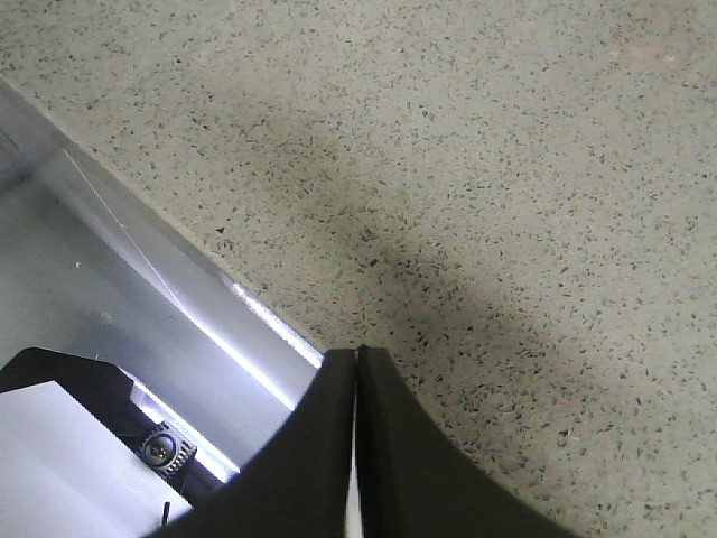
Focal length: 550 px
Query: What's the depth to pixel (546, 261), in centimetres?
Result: around 23.9 centimeters
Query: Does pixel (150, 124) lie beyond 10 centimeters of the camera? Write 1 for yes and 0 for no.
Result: 1
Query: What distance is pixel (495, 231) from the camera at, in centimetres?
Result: around 24.3 centimeters
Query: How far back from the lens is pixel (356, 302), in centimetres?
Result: around 22.7 centimeters
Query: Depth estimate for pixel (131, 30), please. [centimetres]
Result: around 27.1 centimeters
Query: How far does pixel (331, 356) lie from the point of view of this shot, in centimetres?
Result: around 10.7 centimeters
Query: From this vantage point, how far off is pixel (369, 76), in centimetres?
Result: around 27.1 centimeters
